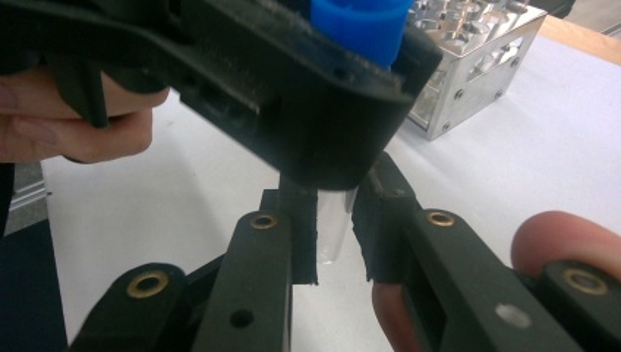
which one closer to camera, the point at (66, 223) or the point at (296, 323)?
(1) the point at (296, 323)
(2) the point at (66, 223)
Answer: (1)
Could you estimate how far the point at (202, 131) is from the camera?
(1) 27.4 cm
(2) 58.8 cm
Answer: (1)
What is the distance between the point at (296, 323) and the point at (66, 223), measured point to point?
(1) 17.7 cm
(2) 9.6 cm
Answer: (1)
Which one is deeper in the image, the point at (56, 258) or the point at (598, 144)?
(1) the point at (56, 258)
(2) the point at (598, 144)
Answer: (2)
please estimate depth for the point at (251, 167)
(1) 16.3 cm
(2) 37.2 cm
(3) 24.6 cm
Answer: (3)
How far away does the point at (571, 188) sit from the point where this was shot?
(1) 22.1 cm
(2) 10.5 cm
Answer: (1)
